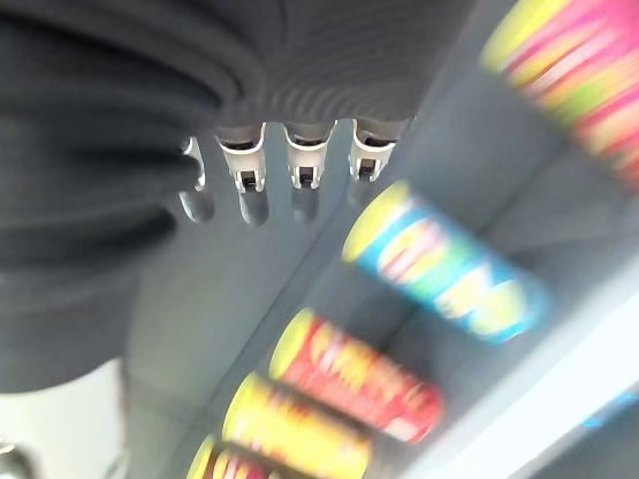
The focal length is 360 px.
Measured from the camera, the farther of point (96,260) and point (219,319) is point (219,319).
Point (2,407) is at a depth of 6.8 centimeters.
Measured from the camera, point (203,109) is 6.0 centimeters away.
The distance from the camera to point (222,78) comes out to 5.7 centimeters.
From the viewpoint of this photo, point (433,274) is 31.4 centimeters away.
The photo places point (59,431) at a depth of 7.6 centimeters.
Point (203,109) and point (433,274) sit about 28.4 centimeters from each other.
